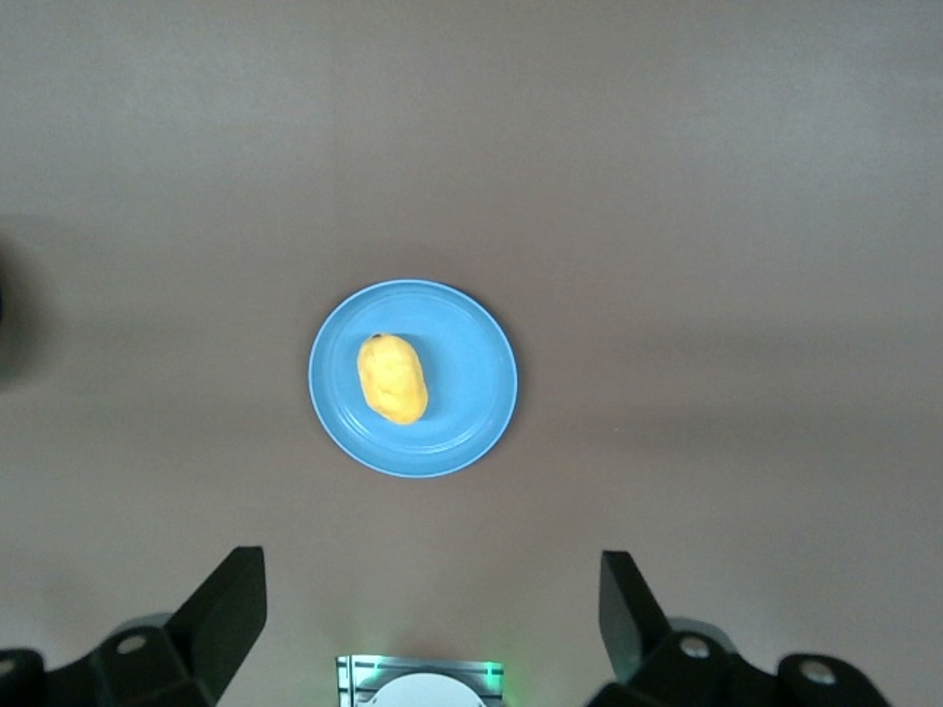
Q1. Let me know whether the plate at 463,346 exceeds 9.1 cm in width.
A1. yes

